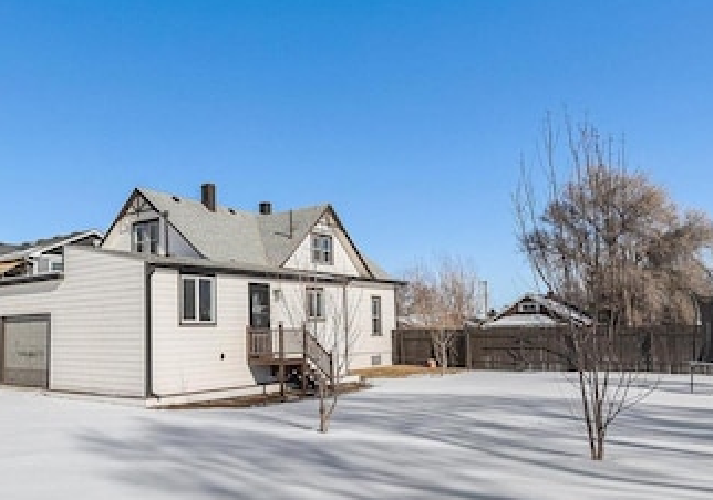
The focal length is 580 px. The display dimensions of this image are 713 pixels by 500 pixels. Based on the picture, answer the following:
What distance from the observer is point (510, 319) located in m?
35.8

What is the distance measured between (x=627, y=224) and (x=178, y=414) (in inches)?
1149

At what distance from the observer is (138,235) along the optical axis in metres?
19.5

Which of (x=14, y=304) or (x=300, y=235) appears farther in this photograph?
(x=300, y=235)

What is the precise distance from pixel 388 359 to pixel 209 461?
1854 centimetres

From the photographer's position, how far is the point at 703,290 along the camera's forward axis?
33835 mm

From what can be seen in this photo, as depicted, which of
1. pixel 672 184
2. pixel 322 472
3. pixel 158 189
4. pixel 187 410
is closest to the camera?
pixel 322 472

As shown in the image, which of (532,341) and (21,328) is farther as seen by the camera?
(532,341)

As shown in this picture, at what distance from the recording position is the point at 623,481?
6.42 metres

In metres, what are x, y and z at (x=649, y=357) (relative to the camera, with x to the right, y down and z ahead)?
(10.51, 4.15, 24.34)

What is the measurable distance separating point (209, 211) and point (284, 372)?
315 inches

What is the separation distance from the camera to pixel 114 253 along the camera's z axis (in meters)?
13.6

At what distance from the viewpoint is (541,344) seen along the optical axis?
1016 inches

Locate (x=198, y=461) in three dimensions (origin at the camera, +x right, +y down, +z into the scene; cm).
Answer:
(-196, 262, 679)

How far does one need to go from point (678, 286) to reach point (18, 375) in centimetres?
3093

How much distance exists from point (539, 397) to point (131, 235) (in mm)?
13699

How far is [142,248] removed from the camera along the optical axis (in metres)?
19.3

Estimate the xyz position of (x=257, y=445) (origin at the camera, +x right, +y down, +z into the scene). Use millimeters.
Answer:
(-1408, 2777, 7943)

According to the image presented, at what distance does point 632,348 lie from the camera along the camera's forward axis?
2433 centimetres

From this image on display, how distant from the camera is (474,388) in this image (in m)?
17.6

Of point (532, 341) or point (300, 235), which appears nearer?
point (300, 235)

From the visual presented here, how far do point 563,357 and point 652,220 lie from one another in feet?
43.1

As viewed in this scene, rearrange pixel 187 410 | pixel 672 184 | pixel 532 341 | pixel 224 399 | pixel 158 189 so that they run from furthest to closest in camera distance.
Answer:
pixel 672 184 → pixel 532 341 → pixel 158 189 → pixel 224 399 → pixel 187 410
